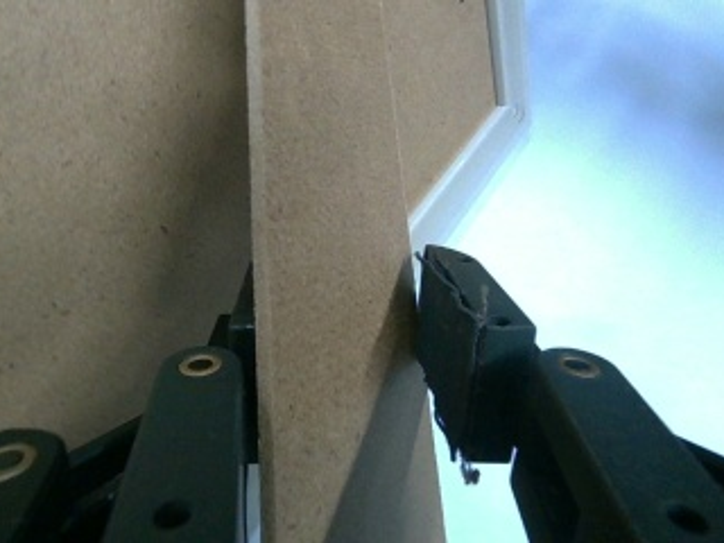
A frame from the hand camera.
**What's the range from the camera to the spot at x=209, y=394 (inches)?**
2.5 in

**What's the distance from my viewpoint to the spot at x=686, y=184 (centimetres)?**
25.9 cm

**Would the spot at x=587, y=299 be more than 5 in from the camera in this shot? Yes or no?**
yes

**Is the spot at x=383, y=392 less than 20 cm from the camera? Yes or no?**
yes

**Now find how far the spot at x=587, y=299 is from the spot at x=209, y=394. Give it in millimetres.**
187 mm

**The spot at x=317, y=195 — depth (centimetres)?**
8.6 cm

